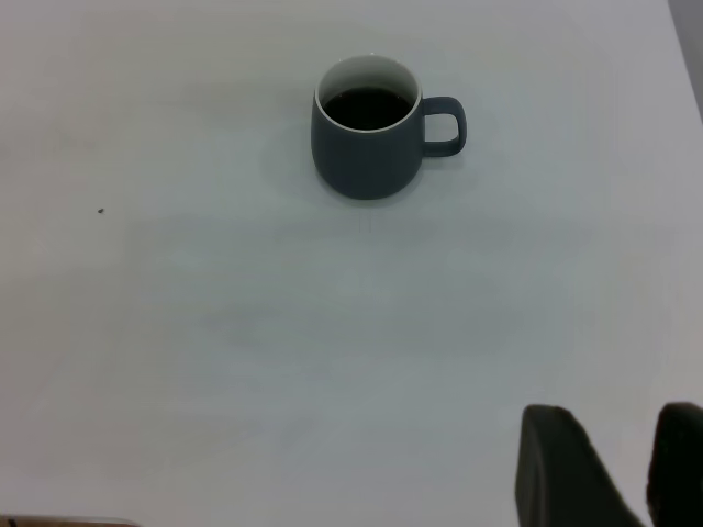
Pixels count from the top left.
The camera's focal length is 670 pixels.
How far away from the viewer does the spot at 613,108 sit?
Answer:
approx. 61.3 centimeters
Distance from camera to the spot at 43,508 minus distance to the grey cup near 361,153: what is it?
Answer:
approx. -7.0 centimeters
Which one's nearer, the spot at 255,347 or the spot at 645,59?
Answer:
the spot at 255,347
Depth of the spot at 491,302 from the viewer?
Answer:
approx. 51.6 centimeters
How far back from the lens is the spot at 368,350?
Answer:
approx. 49.5 centimeters
